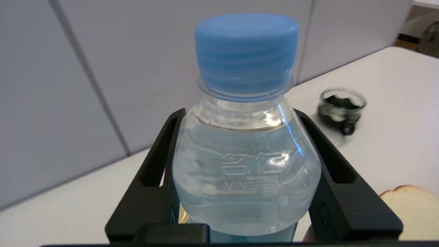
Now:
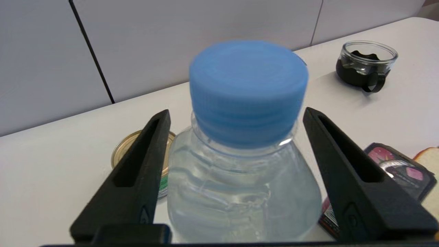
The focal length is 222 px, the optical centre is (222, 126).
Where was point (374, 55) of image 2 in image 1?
[348, 99]
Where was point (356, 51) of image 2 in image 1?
[332, 96]
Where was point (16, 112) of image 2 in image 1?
[56, 172]
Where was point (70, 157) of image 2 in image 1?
[101, 209]
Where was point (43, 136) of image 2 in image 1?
[77, 190]
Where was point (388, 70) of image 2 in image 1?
[358, 116]
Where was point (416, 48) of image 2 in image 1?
[390, 83]
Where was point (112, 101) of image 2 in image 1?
[127, 153]
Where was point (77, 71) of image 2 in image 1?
[102, 136]
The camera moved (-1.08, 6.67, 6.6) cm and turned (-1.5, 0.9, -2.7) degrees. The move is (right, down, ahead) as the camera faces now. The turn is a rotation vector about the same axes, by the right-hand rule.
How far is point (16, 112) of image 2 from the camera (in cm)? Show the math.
Match in image 1: (56, 172)
Lens distortion: small
Without the rotation = (56, 172) rotated by (1.5, -0.9, 2.7) degrees = (49, 158)
Parallax in y = 158 - 112 = 46 px
Pixels from centre = 158 - 126 = 32 px
Depth = (focal length · move down - pixels from centre · move ahead) / parallax = (222 · 6.67 - 32 · 6.6) / 46 = (1480.74 - 211.2) / 46 = 1269.54 / 46 = 27.6 cm
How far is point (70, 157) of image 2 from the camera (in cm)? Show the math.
Match in image 1: (101, 209)
Lens distortion: small
Without the rotation = (101, 209) rotated by (1.5, -0.9, 2.7) degrees = (94, 197)
Parallax in y = 197 - 157 = 40 px
Pixels from centre = 197 - 126 = 71 px
Depth = (focal length · move down - pixels from centre · move ahead) / parallax = (222 · 6.67 - 71 · 6.6) / 40 = (1480.74 - 468.6) / 40 = 1012.14 / 40 = 25.3 cm
